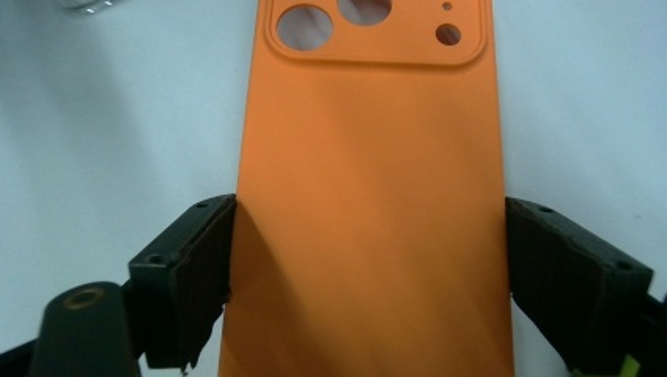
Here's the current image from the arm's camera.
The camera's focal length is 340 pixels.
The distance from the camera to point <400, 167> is 86 mm.
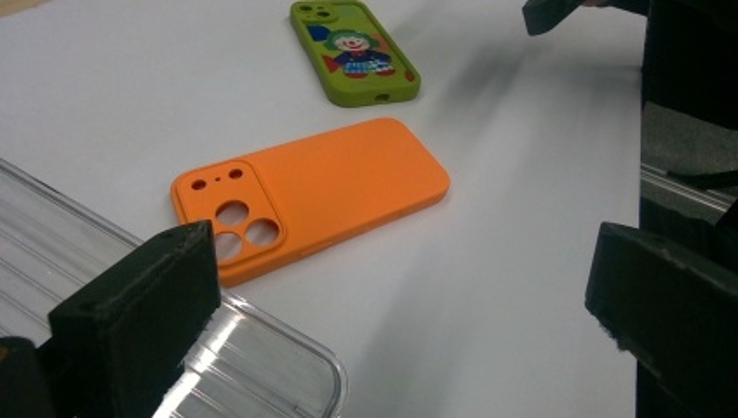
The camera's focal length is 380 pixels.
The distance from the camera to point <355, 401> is 160 mm.
